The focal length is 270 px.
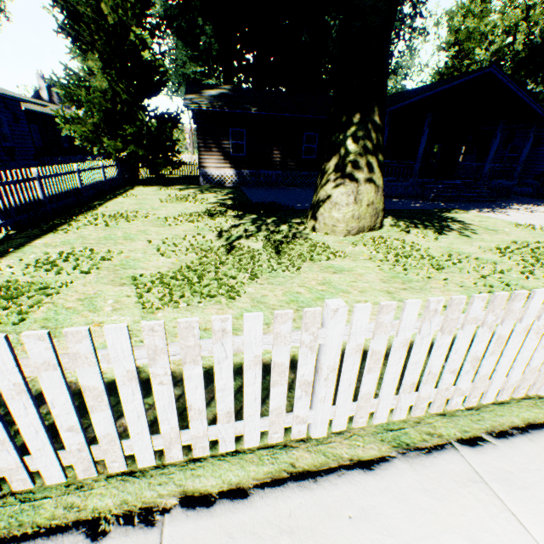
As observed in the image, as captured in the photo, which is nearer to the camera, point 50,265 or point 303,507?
point 303,507

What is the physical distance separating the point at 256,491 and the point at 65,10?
22.2 meters

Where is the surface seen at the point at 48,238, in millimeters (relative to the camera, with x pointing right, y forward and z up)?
(-5707, 6957, 859)

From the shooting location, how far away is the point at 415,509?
5.90 ft

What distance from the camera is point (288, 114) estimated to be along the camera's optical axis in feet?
54.9

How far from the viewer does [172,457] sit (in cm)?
203

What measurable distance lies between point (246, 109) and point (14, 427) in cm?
1774

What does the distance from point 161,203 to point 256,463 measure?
11814mm

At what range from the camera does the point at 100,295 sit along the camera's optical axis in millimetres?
4410

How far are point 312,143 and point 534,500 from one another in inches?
1048

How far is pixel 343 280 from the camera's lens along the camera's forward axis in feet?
17.4

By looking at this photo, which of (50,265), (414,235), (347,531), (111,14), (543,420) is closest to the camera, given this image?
(347,531)

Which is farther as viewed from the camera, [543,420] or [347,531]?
[543,420]

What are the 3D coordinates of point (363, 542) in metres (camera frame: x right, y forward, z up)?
(0.55, 1.63, -1.63)

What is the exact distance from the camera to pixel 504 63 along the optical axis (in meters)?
30.1

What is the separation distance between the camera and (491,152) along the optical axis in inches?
652

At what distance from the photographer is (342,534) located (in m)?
1.67

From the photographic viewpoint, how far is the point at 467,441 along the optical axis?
2.25 meters

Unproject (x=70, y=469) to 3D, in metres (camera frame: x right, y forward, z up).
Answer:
(-1.50, 2.03, -1.47)

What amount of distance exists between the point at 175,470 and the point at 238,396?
2.73 ft

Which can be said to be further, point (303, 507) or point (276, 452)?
point (276, 452)

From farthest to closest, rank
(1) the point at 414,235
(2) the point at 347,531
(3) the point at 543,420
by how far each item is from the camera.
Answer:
(1) the point at 414,235, (3) the point at 543,420, (2) the point at 347,531

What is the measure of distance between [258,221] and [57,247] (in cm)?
567
